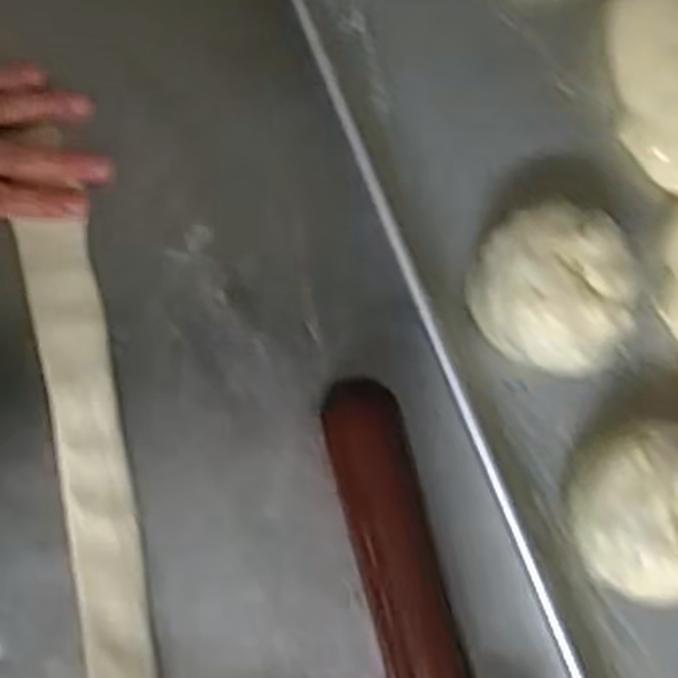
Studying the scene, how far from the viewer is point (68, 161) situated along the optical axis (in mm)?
481

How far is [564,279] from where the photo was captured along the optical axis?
0.476m

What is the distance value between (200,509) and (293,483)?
0.159 feet

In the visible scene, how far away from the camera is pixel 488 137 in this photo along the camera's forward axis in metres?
0.528

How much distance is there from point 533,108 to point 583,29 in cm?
5.2

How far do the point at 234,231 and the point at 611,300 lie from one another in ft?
0.615

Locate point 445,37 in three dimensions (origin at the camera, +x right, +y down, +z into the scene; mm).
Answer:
(59, -167, 529)

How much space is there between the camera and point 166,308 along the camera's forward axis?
50.3 cm

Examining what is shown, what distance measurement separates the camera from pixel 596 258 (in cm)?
47.7

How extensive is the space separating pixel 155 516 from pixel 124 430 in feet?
0.148

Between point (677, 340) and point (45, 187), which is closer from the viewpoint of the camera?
point (45, 187)

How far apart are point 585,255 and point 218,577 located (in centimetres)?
23.7

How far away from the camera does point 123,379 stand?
1.646 feet

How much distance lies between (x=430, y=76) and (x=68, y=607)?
33.1 centimetres

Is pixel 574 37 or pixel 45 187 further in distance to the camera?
pixel 574 37

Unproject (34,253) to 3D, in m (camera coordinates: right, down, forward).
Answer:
(-0.155, -0.043, 0.482)

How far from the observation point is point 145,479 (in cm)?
50.0

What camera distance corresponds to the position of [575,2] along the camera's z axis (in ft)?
1.744

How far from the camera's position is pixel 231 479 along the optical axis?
0.505 metres

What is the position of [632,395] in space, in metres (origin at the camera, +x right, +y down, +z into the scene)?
(0.149, 0.025, 0.532)
